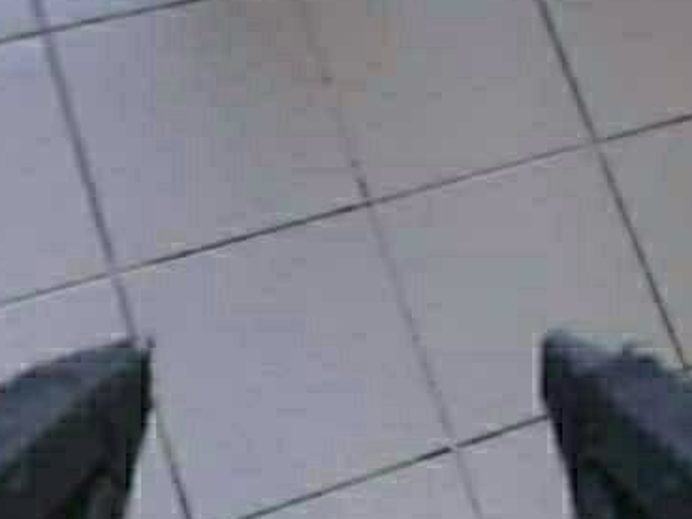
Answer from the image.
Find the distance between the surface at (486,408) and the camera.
It's about 1.31 metres away.
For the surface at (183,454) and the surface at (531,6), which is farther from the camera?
The surface at (531,6), I'd say.
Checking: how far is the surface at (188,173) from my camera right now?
1.34 metres.
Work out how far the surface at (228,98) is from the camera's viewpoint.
Close to 1.37 metres.
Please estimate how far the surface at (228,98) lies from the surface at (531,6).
Around 0.38 metres.
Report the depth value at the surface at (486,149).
1.40 metres.
